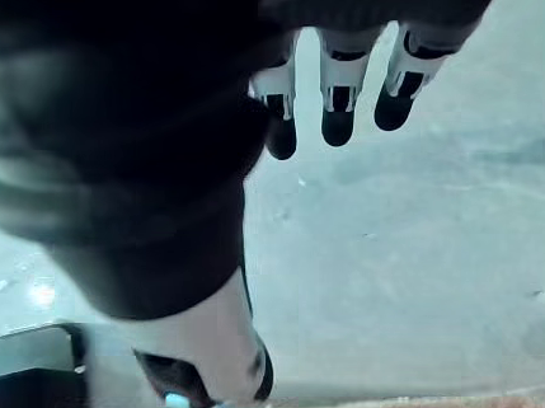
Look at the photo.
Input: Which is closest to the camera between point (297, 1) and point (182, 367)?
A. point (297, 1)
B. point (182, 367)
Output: A
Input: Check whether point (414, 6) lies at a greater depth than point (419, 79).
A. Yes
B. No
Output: B
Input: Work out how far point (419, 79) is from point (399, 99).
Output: 1.6 cm
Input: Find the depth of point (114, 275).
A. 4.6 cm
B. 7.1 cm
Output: B
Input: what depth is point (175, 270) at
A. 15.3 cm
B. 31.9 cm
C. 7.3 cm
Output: C
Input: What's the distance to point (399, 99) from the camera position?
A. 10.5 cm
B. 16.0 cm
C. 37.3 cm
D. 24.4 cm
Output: B
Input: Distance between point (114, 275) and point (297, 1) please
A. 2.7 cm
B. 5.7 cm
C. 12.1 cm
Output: B
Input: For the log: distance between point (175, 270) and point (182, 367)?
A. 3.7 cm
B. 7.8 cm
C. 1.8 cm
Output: A
